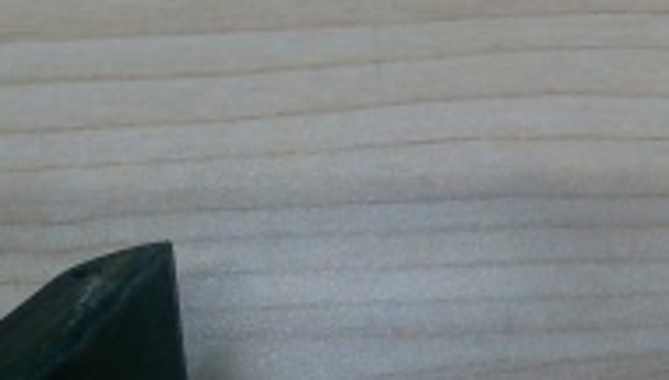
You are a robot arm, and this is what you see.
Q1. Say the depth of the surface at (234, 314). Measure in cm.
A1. 11 centimetres

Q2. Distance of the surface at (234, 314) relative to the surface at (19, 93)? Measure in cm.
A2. 5 centimetres

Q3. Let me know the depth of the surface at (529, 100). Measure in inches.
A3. 5 inches

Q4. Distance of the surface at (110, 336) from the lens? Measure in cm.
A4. 8 centimetres

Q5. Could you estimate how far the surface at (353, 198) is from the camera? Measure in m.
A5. 0.11 metres

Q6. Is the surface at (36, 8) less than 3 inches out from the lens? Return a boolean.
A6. False

